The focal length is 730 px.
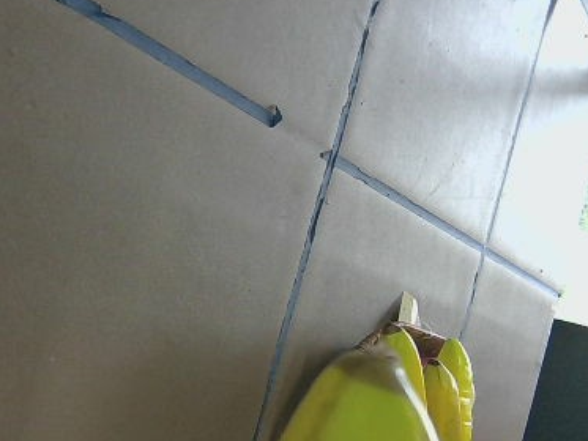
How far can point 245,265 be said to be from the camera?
55.9cm

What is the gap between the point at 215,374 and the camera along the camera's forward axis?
0.550m

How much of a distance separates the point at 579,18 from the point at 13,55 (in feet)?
3.124

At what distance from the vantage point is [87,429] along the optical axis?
17.90 inches

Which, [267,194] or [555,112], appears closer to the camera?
[267,194]

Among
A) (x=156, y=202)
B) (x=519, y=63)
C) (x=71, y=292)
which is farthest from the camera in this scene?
(x=519, y=63)

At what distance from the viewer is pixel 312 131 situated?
60.2cm

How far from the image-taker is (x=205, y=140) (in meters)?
0.501

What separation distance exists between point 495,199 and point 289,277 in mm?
445

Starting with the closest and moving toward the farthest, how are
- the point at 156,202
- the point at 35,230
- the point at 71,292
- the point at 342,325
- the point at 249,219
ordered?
the point at 35,230 → the point at 71,292 → the point at 156,202 → the point at 249,219 → the point at 342,325

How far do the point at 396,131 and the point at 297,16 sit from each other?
0.197 meters

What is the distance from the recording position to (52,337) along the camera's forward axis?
0.422 meters

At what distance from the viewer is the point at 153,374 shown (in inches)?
19.51

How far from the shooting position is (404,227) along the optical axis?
0.766 metres

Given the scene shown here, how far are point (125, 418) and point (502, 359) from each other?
2.460 ft

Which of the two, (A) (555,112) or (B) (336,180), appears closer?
(B) (336,180)

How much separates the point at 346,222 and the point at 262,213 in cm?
12.6

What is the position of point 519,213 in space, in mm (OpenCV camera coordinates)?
(315, -9, 1049)

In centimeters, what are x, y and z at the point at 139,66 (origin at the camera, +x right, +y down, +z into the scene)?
(-9.4, -9.3, 44.3)

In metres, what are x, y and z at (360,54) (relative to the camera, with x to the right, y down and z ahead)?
(0.057, -0.143, 0.643)

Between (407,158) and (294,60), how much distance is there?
0.221 m

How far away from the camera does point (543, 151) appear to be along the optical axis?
1085mm

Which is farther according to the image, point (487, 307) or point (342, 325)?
point (487, 307)
